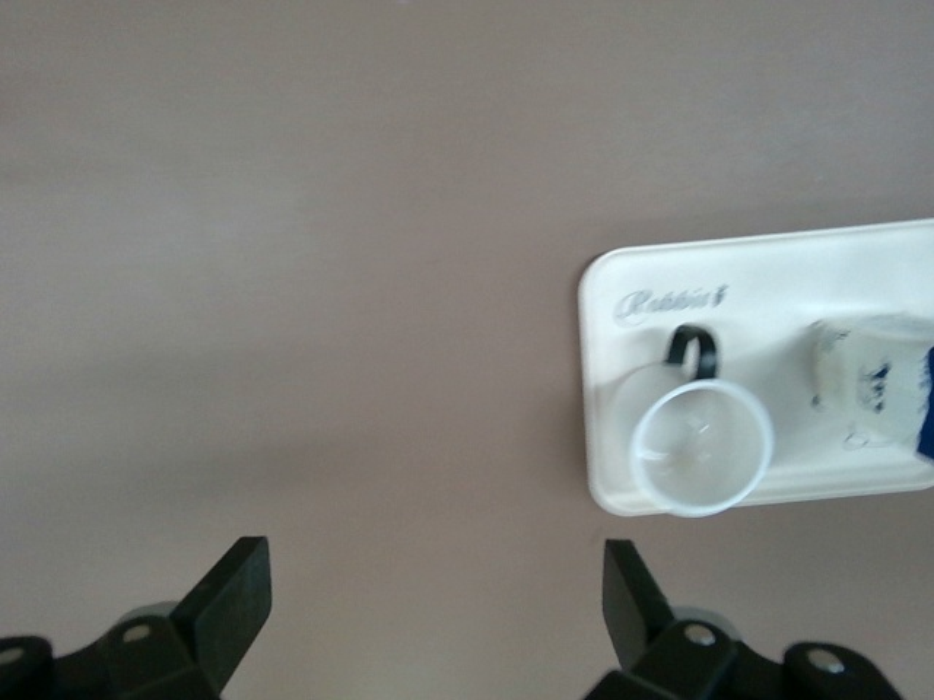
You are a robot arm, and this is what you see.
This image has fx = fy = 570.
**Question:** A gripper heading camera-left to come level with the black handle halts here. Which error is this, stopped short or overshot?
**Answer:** Overshot.

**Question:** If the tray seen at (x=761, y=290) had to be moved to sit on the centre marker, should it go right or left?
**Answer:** Left.

